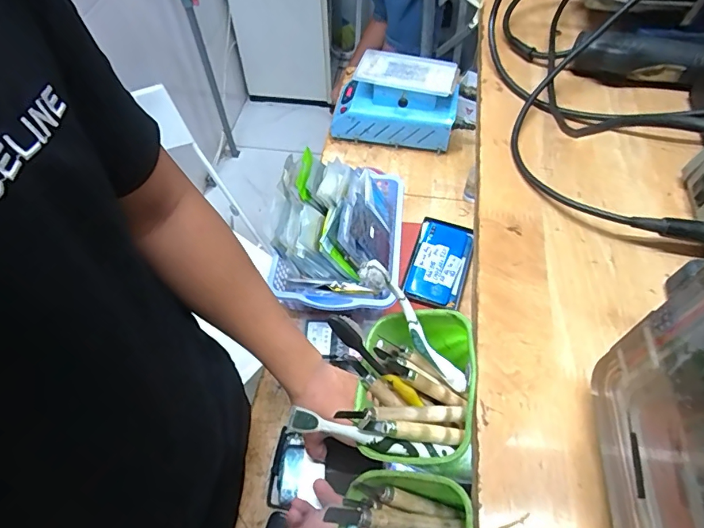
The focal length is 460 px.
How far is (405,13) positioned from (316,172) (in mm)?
1064

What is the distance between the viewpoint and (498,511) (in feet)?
0.78

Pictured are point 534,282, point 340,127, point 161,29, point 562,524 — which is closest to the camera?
point 562,524

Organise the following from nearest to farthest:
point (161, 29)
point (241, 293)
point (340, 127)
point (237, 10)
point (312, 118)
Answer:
1. point (241, 293)
2. point (340, 127)
3. point (161, 29)
4. point (237, 10)
5. point (312, 118)

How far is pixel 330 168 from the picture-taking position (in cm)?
77.9

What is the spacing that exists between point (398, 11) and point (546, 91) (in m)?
1.35

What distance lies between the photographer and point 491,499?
240 mm

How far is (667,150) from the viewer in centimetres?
37.9

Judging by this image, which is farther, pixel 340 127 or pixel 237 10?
pixel 237 10

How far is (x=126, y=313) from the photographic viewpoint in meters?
0.29

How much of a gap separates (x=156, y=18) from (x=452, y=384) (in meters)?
1.50

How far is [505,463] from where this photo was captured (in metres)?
0.25

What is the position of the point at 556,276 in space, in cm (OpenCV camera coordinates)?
(14.2, 0.9, 31.7)

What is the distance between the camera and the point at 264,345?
0.49 meters

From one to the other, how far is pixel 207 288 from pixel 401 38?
1468mm

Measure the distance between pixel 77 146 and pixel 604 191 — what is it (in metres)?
0.36

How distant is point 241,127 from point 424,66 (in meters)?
1.37

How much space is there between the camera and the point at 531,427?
26.1 centimetres

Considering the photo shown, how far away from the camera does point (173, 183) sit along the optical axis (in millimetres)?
407

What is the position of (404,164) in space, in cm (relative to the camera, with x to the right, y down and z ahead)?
(10.9, -20.7, 94.6)

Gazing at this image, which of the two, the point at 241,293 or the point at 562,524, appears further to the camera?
the point at 241,293

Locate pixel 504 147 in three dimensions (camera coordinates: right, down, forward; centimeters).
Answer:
(13.1, -10.0, 39.1)

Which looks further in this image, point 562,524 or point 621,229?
point 621,229
